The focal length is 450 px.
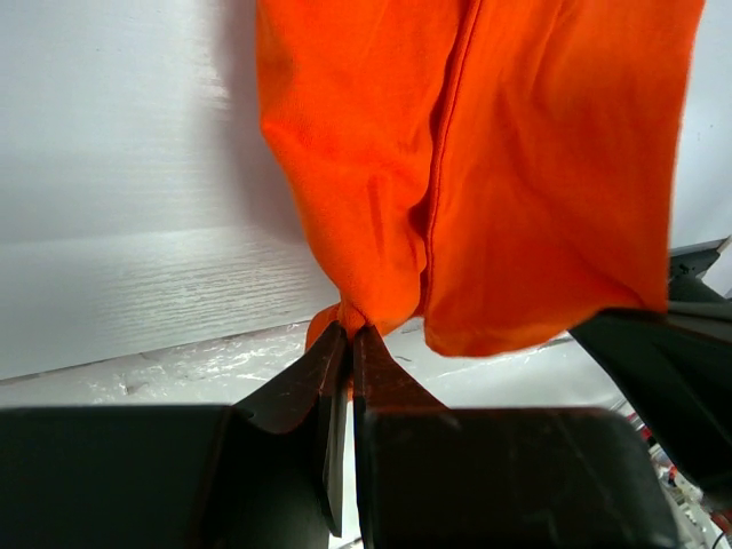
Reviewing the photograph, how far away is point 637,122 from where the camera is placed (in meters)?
0.16

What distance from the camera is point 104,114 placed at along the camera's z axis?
0.371 feet

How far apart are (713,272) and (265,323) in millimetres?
574

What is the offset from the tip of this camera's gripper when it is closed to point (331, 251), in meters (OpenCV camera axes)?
(-0.006, -0.026, -0.010)

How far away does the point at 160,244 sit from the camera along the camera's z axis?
0.15m

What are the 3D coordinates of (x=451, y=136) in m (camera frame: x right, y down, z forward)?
(0.029, -0.052, 0.160)

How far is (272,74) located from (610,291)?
152 millimetres

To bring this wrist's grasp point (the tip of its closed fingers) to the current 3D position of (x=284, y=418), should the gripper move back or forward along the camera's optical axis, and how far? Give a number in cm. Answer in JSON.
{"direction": "back", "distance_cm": 7.9}

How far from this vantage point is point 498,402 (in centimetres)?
47.7

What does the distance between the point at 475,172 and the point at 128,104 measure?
121 millimetres

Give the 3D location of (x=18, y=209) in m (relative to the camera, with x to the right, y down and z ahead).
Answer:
(-0.094, -0.019, 0.118)

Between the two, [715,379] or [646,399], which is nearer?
[715,379]

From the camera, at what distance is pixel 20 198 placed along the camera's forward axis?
117 mm

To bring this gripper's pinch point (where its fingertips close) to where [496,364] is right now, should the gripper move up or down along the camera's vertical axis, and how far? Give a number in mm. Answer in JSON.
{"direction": "down", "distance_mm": 57}

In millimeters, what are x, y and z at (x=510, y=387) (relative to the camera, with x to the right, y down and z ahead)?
(146, 110, 461)

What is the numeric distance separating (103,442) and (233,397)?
0.662 feet

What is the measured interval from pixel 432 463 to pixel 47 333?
6.37 inches

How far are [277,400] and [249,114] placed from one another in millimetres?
89

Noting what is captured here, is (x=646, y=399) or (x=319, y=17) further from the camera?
(x=646, y=399)

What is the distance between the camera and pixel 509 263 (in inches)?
7.55

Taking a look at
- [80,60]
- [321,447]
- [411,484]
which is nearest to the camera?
[411,484]

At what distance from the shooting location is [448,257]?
18.6 cm

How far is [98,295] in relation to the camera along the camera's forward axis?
0.15 meters

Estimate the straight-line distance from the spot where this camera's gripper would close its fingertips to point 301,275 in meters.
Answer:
0.05

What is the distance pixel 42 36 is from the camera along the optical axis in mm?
97

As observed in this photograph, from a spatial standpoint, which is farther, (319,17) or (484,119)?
(484,119)

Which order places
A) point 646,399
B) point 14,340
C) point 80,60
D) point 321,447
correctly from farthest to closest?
1. point 646,399
2. point 14,340
3. point 80,60
4. point 321,447
